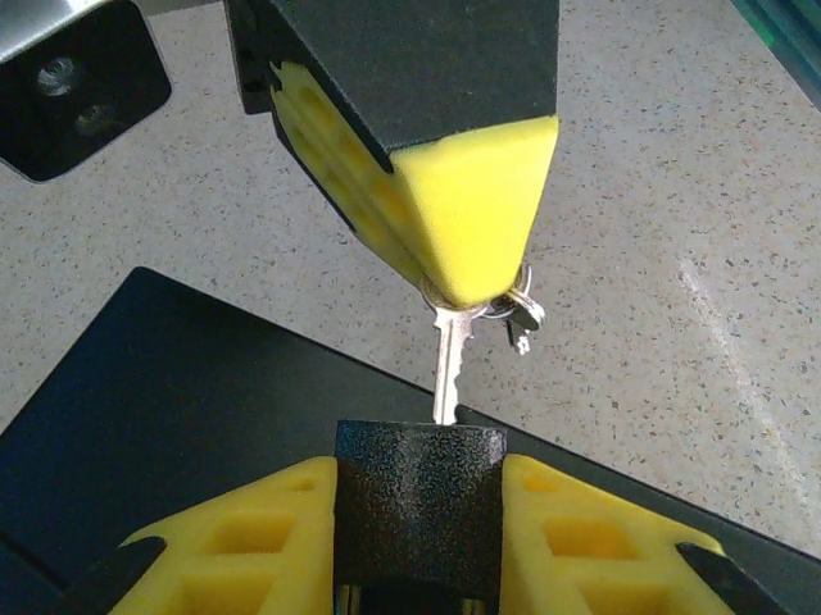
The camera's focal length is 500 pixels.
Based on the wrist camera, what up or down move of the end effector aligns it with the thin grey key?

0.6 in up.

What's the approach-axis offset to the black box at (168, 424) from the fingertips?
Options: 0.9 in | 1.9 in

0.9 in

If I'm looking through this camera, how far away is the thin grey key?
Options: 2.8 in | 4.1 in | 1.9 in

4.1 in

What's the spacing between the jaw tips and the padlock?

0.4 in.

The black box sits on which side of the fingers, left or right?
Options: right | left

left

